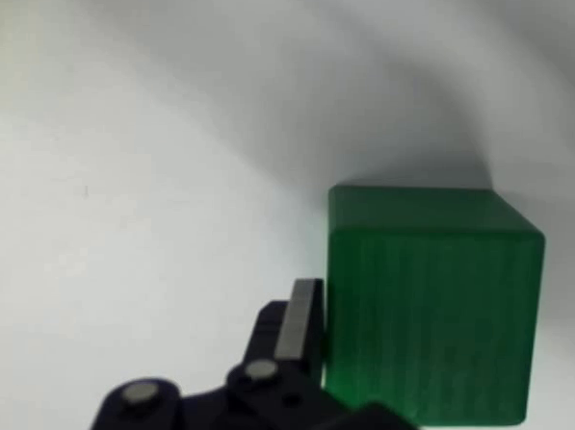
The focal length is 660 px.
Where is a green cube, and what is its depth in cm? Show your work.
Pixel: (435, 323)
Edges: (327, 303), (537, 309)
Size in pixels = sqrt((537 - 327)^2 + (309 - 303)^2) = 210 px
Real size: about 4.9 cm
Distance from the camera = focal length * real size / size in pixels = 660 * 4.9 / 210 = 15.4 cm
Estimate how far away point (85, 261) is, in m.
0.195
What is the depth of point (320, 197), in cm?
19.6
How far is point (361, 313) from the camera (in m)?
0.153
